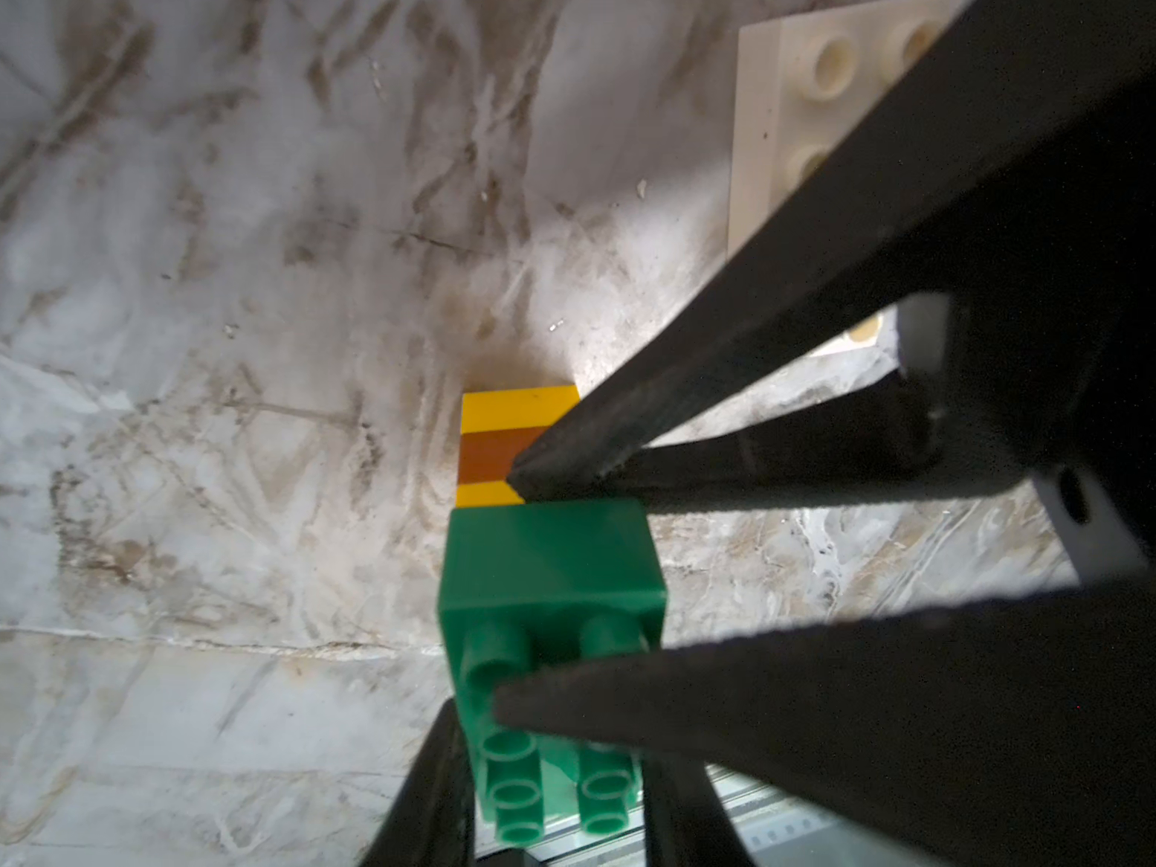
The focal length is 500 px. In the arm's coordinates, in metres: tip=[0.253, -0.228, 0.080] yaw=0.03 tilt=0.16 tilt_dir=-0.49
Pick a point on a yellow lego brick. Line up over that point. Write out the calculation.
Yellow lego brick: pixel (505, 410)
Spot straight below the gripper: (559, 722)
Gap right in the image ≈ -0.005 m
Gap up in the image ≈ 0.031 m
Image right, in the arm's axes = (cos(yaw), sin(yaw)) = (cos(0.03), sin(0.03)) = (1.000, 0.030)
Image up, in the arm's axes = (-sin(yaw), cos(yaw)) = (-0.030, 1.000)
Move = gap right × image right + gap up × image up = -0.005 × (1.000, 0.030) + 0.031 × (-0.030, 1.000) = (-0.006, 0.031) m
New position = tip + move = (0.253, -0.228) + (-0.006, 0.031) = (0.247, -0.197) m
Length of the move = √((-0.006)² + 0.031²) = 0.032 m
Lined up before the move (within 0.02 m)? 0.032 ≥ 0.02, so no
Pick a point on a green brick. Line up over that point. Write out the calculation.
Green brick: pixel (549, 590)
Spot straight below the gripper: (559, 722)
Gap right in the image ≈ -0.002 m
Gap up in the image ≈ 0.040 m
Image right, in the arm's axes = (cos(yaw), sin(yaw)) = (cos(0.03), sin(0.03)) = (1.000, 0.030)
Image up, in the arm's axes = (-sin(yaw), cos(yaw)) = (-0.030, 1.000)
Move = gap right × image right + gap up × image up = -0.002 × (1.000, 0.030) + 0.040 × (-0.030, 1.000) = (-0.003, 0.040) m
New position = tip + move = (0.253, -0.228) + (-0.003, 0.040) = (0.250, -0.188) m
Length of the move = √((-0.003)² + 0.040²) = 0.040 m
Lined up before the move (within 0.02 m)? 0.040 ≥ 0.02, so no
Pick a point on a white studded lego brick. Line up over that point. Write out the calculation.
White studded lego brick: pixel (817, 62)
Spot straight below the gripper: (559, 722)
Gap right in the image ≈ 0.060 m
Gap up in the image ≈ 0.099 m
Image right, in the arm's axes = (cos(yaw), sin(yaw)) = (cos(0.03), sin(0.03)) = (1.000, 0.030)
Image up, in the arm's axes = (-sin(yaw), cos(yaw)) = (-0.030, 1.000)
Move = gap right × image right + gap up × image up = 0.060 × (1.000, 0.030) + 0.099 × (-0.030, 1.000) = (0.057, 0.101) m
New position = tip + move = (0.253, -0.228) + (0.057, 0.101) = (0.310, -0.127) m
Length of the move = √(0.057² + 0.101²) = 0.116 m
Lined up before the move (within 0.02 m)? 0.116 ≥ 0.02, so no
